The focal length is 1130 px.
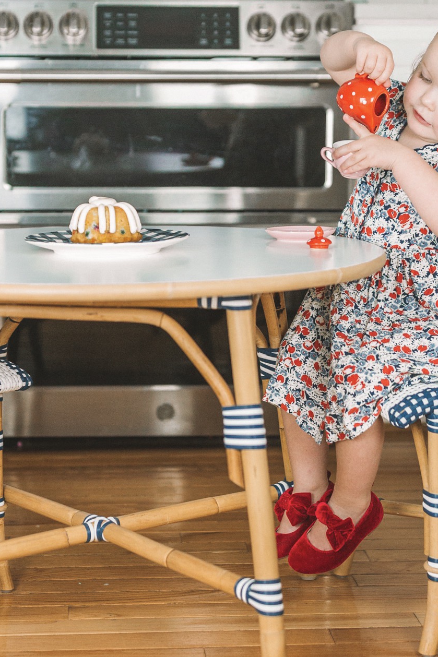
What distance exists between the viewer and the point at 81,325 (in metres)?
2.87

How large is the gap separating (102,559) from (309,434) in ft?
1.66

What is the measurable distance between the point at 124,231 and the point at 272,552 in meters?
0.50

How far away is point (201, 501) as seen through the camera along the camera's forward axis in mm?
1819

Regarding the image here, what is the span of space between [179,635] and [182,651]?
0.06 meters

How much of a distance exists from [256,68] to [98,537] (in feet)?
4.95

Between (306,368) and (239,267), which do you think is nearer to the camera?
(239,267)

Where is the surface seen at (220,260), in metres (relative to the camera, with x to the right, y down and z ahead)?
(0.00, -0.10, 1.58)

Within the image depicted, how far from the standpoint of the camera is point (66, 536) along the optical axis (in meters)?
1.69

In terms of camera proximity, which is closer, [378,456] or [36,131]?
[378,456]

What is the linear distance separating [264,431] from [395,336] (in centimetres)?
36

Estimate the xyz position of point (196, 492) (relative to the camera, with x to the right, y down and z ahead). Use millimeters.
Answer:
(-52, 360, 2552)

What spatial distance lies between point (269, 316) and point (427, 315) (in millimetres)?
369

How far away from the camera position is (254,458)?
1550mm

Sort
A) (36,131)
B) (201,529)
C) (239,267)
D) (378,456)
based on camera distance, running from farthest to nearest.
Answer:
(36,131), (201,529), (378,456), (239,267)

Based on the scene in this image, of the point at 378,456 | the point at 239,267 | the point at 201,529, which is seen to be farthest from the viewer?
the point at 201,529

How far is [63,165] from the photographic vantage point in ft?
9.27

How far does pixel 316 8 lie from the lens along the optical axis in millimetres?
2838

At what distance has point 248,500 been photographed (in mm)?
1572

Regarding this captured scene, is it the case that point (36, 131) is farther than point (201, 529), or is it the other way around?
point (36, 131)

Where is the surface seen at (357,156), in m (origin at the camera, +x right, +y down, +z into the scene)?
(0.21, -0.26, 1.68)

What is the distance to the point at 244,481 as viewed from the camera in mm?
1583

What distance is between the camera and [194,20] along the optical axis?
2811 millimetres
